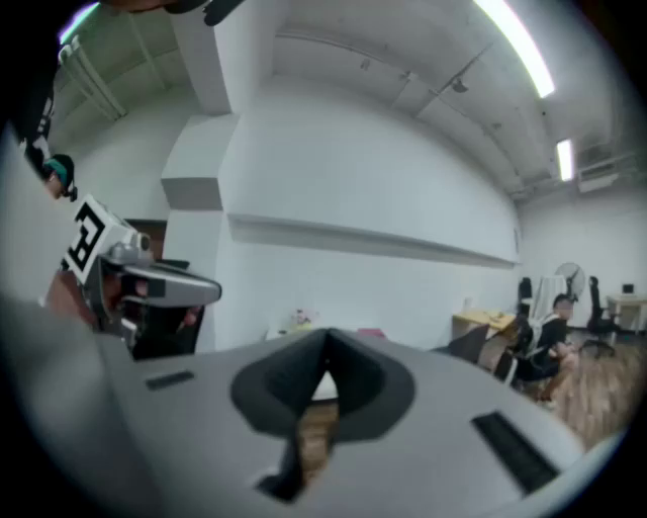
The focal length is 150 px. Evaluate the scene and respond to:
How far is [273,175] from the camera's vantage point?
0.888 m

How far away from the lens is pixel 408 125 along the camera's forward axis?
1230 mm

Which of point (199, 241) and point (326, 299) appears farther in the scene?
point (326, 299)

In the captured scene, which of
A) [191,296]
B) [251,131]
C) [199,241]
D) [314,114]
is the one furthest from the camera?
[314,114]

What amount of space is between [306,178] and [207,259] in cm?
78.5

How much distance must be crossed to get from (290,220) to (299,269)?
349 millimetres

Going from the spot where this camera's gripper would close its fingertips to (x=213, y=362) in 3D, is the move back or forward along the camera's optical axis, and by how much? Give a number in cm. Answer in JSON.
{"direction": "back", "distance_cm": 6.0}

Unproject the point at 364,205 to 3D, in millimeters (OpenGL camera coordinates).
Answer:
(262, 349, -1016)

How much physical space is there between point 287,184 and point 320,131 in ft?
1.822

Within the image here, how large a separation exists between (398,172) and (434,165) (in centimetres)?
57.9

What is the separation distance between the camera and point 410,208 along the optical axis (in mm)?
1115

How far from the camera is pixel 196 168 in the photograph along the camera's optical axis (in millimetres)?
609

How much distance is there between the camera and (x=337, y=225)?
963 mm

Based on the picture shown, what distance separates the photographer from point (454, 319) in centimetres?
139.9

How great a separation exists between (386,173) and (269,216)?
949 millimetres

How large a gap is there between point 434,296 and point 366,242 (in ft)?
3.081

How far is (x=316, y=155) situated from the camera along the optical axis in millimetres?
963

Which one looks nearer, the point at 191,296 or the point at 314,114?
the point at 191,296

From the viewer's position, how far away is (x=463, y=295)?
1.450m

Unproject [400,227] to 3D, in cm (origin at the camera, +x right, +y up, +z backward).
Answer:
(55.9, 21.9, -107.7)

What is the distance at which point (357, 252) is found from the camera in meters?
1.155

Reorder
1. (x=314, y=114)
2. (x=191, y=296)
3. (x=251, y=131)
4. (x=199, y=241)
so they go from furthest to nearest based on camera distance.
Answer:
(x=314, y=114), (x=251, y=131), (x=199, y=241), (x=191, y=296)

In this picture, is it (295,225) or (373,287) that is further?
(373,287)

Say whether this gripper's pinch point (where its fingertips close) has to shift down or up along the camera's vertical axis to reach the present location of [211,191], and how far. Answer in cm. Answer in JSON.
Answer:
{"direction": "up", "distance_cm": 40.5}

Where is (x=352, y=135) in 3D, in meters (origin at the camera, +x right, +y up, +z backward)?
(0.208, 0.987, -1.045)

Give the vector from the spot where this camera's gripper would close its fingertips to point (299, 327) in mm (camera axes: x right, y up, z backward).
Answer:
(-161, -389, -781)

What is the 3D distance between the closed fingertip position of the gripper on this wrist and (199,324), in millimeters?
858
